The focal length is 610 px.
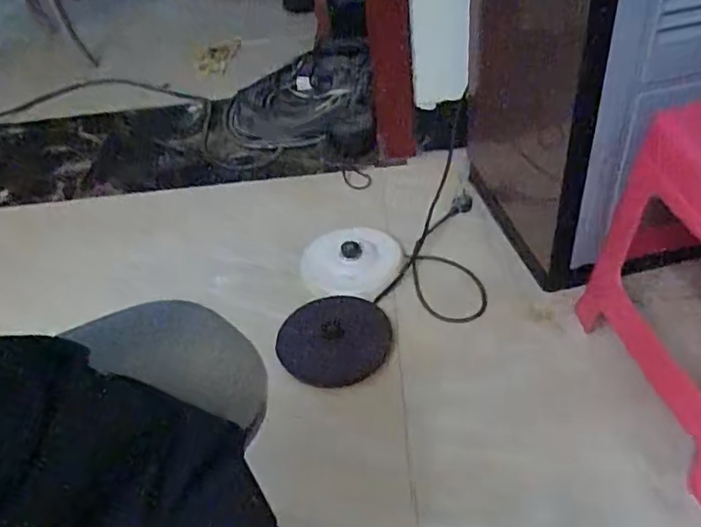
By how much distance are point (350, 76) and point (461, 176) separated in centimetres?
49.0

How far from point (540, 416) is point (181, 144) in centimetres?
101.1

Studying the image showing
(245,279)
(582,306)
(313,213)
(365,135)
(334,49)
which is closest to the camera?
(582,306)

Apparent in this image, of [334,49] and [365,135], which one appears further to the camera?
[334,49]

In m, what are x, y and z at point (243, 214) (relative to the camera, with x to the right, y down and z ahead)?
(-0.209, -0.096, 1.195)

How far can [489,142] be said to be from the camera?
3.865 ft

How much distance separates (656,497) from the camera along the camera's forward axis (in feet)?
2.18

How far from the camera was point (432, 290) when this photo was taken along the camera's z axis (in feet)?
3.04

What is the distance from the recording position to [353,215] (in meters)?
1.08

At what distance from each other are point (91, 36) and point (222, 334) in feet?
5.69

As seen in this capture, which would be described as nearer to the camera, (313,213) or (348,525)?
(348,525)

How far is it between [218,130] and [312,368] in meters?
0.76

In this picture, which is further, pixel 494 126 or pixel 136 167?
pixel 136 167

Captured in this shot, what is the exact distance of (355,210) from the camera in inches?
43.25

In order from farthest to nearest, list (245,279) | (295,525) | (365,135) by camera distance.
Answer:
(365,135)
(245,279)
(295,525)

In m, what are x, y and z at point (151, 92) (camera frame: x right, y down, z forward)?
(-0.548, -0.471, 1.692)

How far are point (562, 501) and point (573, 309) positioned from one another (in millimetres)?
286

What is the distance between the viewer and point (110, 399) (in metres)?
0.36

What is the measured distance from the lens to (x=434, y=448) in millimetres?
727

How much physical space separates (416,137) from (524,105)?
29.0cm

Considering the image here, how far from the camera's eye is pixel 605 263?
85.8 cm

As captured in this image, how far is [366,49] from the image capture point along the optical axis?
140.8cm

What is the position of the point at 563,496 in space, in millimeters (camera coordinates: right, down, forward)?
(236, 258, 680)
